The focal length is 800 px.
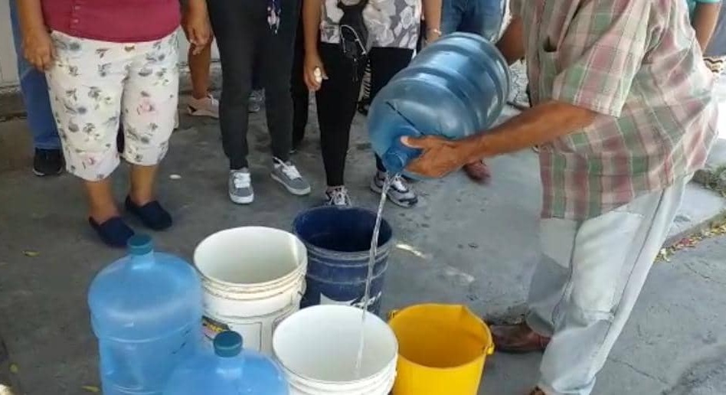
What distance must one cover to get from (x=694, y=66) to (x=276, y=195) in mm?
1946

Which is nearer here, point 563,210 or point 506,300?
point 563,210

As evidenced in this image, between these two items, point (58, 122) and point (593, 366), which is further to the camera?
point (58, 122)

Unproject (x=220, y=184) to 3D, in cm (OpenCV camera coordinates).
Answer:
(-62, -6, 350)

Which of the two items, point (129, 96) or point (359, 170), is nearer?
point (129, 96)

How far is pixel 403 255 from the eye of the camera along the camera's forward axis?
123 inches

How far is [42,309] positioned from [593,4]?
1.95 m

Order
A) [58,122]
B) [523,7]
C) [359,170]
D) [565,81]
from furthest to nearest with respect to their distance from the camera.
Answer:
[359,170], [58,122], [523,7], [565,81]

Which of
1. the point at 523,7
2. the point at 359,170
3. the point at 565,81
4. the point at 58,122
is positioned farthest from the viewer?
the point at 359,170

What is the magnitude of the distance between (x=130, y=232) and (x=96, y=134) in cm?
42

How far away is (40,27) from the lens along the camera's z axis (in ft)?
8.34

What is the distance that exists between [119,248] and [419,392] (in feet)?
4.66

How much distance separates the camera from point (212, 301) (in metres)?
1.93

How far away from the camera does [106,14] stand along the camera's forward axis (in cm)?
254

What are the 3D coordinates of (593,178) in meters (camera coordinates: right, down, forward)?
(0.58, -0.05, 2.02)

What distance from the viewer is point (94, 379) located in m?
2.35

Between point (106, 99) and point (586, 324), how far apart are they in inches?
66.9

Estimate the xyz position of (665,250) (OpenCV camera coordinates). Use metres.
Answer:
(1.27, 0.22, 3.36)

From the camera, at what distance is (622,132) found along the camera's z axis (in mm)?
1916

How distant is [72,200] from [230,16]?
1.03 meters

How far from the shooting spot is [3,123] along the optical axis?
3.92 m

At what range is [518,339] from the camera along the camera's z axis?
8.70ft

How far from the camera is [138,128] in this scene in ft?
9.37
